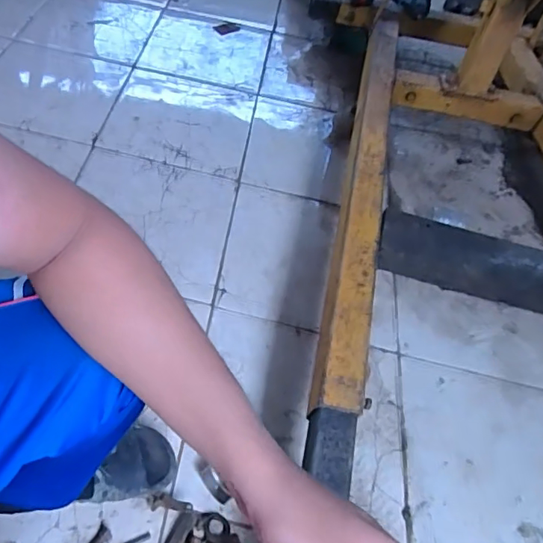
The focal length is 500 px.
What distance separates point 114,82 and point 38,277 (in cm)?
123.0

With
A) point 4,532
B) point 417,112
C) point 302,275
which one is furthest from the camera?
point 417,112

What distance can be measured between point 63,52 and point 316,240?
93.3 cm

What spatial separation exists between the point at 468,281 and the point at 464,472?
1.387ft

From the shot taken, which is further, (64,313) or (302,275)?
(302,275)

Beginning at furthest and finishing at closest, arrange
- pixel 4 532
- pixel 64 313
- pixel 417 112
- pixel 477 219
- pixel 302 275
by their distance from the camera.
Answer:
pixel 417 112 → pixel 477 219 → pixel 302 275 → pixel 4 532 → pixel 64 313

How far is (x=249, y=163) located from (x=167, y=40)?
1.765 feet

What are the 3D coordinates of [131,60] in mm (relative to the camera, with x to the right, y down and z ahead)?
(-428, -631, 1406)

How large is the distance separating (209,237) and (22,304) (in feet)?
2.50

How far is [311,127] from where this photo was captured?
4.811 feet

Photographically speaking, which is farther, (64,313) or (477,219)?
(477,219)

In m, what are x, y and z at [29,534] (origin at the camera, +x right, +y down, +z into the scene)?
(-0.386, 0.413, 0.730)

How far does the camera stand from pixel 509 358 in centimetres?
117.3

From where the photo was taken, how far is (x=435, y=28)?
167.7 centimetres

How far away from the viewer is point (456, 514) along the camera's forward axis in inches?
37.42

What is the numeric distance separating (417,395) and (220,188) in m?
0.63

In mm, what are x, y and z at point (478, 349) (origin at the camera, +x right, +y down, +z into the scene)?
(410, 162, 1167)

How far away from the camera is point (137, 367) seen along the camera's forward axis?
0.36 m

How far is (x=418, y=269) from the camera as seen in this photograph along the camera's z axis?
122.7 cm

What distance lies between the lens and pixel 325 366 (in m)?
0.87

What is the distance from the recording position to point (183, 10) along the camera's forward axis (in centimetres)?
169.2

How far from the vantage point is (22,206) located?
0.990ft
